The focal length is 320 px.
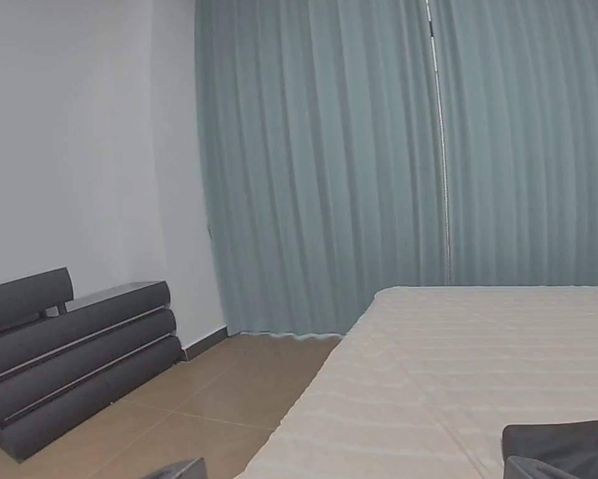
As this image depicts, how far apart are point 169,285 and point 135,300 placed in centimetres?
26.6

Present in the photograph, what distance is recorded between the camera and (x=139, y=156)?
202.6cm

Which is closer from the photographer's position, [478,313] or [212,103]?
[478,313]

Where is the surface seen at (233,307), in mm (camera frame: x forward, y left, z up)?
(2416, 499, -495)

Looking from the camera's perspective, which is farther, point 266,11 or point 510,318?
point 266,11

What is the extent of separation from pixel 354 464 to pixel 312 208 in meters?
1.783

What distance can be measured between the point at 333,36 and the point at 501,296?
1829 millimetres

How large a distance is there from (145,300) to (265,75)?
1618 mm

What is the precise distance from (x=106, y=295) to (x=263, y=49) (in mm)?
1833

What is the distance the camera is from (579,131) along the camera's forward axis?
1.430 m

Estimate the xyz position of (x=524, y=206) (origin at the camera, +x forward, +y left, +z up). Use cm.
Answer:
(159.9, -126.3, 23.9)

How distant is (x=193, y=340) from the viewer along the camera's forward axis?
2122mm

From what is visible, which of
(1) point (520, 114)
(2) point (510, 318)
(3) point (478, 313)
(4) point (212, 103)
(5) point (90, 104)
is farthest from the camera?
(4) point (212, 103)

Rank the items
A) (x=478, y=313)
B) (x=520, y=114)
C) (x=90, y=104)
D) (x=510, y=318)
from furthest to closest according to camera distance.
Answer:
(x=90, y=104) > (x=520, y=114) > (x=478, y=313) > (x=510, y=318)

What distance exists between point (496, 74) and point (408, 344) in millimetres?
1675

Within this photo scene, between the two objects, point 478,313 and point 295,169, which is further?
point 295,169

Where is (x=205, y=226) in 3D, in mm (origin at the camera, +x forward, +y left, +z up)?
(2362, 673, 100)

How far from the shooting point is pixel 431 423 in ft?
1.560

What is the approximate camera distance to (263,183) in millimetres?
2222

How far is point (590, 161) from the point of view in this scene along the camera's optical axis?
1.416 m

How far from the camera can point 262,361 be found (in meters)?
1.883

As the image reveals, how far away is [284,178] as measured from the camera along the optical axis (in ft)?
7.096

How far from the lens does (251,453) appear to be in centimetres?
102.3
